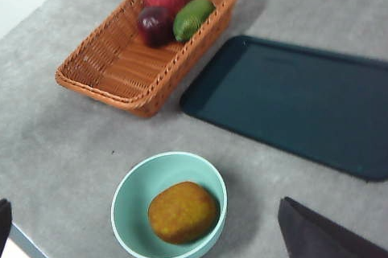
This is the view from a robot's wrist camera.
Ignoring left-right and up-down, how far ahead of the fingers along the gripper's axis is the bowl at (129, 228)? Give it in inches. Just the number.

8.4

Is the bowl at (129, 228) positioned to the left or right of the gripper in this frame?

left

